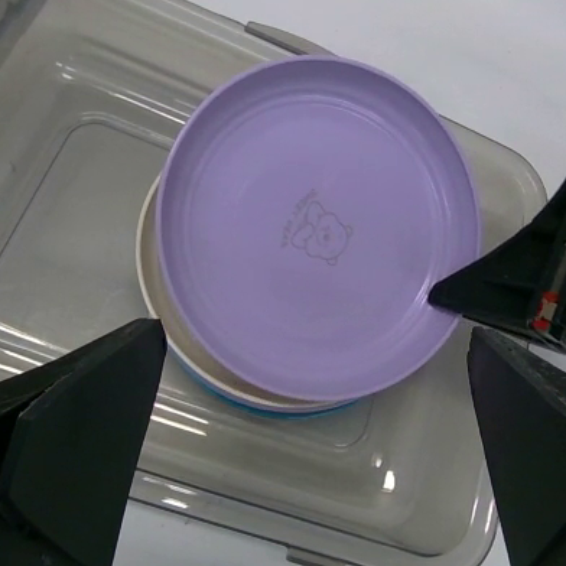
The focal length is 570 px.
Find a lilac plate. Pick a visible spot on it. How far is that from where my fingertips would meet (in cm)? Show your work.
Where the fingertips would meet: at (311, 337), depth: about 14.9 cm
Lilac plate: at (316, 202), depth: about 34.3 cm
Forward = object depth - fingertip depth = 34.3 - 14.9 = 19.4 cm
Right of the fingertips: about -0.5 cm
Down from the fingertips: about -5.9 cm
Straight-line distance = sqrt(forward^2 + right^2 + down^2) = sqrt(19.4^2 + (-0.5)^2 + (-5.9)^2) = 20.3 cm
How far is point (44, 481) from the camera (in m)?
0.090
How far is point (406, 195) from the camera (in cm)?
35.8
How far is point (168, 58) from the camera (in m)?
0.464
